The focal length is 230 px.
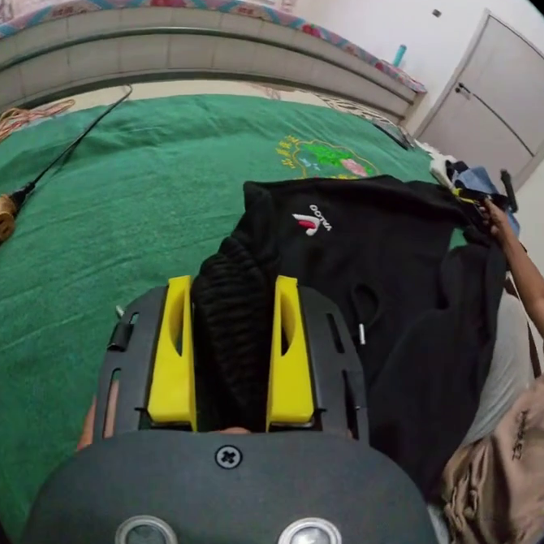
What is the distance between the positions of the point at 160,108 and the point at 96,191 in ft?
0.834

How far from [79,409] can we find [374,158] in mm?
715

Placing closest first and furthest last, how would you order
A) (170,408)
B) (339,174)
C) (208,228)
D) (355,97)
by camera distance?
(170,408) < (208,228) < (339,174) < (355,97)

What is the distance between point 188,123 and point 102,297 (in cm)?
34.9

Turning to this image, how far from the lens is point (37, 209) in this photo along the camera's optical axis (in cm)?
18.2

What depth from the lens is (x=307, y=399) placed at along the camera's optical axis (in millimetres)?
67

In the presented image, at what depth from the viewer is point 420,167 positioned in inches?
26.76

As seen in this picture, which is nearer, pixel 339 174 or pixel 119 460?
pixel 119 460

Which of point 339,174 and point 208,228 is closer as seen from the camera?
point 208,228

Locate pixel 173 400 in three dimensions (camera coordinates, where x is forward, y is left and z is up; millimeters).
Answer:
(60, 30, -40)

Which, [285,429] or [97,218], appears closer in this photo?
[285,429]

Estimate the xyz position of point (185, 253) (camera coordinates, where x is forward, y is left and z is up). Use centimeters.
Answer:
(21.4, 8.5, 1.9)

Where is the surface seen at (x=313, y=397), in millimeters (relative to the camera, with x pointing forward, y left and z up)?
(67, -15, -40)

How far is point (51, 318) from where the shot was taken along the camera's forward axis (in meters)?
0.139

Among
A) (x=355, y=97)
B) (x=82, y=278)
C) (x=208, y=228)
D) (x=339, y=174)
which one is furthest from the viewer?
(x=355, y=97)

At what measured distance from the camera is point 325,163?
0.417 meters

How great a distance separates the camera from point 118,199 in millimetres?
225

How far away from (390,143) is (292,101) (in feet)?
1.211

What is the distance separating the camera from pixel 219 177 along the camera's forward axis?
0.962ft

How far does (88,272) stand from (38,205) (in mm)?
152

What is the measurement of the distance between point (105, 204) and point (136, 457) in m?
0.273

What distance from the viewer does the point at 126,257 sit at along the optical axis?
19.2 centimetres

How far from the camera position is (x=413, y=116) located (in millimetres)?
1842
